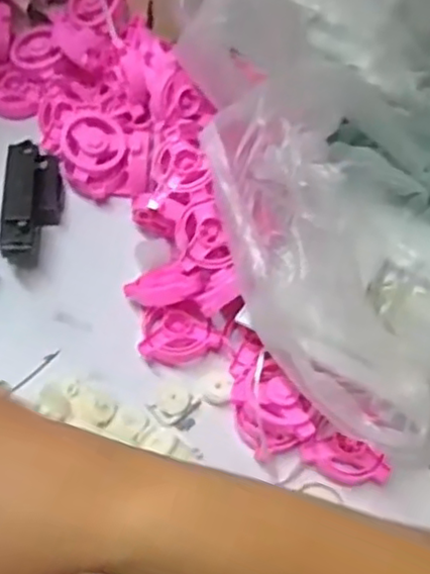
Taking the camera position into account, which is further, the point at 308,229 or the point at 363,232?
the point at 363,232

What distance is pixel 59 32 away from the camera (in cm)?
54.4

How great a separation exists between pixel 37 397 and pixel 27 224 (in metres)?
0.12

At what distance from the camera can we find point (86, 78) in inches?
22.02

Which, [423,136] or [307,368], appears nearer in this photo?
[307,368]

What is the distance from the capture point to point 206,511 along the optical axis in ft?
0.71

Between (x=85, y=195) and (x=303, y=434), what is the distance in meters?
0.24

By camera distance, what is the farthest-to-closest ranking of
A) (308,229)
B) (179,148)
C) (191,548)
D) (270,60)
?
(179,148) > (270,60) > (308,229) > (191,548)

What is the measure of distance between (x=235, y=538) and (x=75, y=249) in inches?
12.91

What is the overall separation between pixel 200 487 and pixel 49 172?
1.168 feet

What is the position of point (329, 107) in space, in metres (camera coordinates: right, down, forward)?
(0.074, -0.116, 0.460)

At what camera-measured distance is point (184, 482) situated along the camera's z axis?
214 mm

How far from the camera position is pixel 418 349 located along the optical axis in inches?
15.92

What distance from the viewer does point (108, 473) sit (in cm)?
20.4

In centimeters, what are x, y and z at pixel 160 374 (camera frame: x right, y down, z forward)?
(-3.8, 6.1, 45.7)

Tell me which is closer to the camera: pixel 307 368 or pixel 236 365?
pixel 307 368

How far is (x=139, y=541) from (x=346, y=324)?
0.23 m

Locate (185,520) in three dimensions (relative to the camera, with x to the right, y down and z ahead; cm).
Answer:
(-1.0, 7.7, 21.5)

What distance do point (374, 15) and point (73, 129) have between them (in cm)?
25.6

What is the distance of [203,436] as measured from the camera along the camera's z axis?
1.430ft

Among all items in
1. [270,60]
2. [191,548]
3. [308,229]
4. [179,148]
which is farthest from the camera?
[179,148]

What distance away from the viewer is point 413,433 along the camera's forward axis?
14.61 inches

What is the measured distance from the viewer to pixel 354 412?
0.38 m
